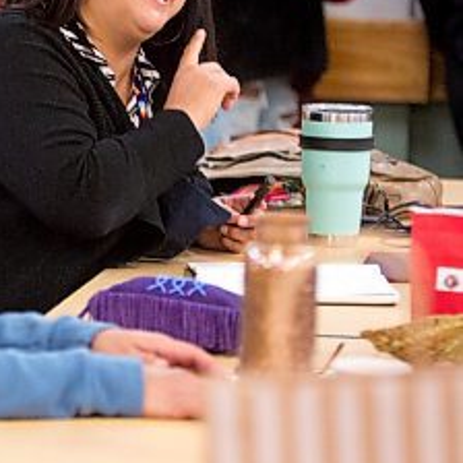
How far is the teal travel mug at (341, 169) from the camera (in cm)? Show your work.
Opposite edges: (336, 103), (336, 237)
Actual span: about 20.8 cm
Span in the image = 237 - 103 = 134 px
Focal length: about 3410 px
Depth = focal length * actual span / span in the image = 3410 * 20.8 / 134 = 529.3 cm
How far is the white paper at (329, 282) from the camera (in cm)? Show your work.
Opposite edges: (196, 280), (388, 280)
Actual span: about 25.5 cm
Span in the image = 388 - 196 = 192 px
Depth = focal length * actual span / span in the image = 3410 * 25.5 / 192 = 452.9 cm
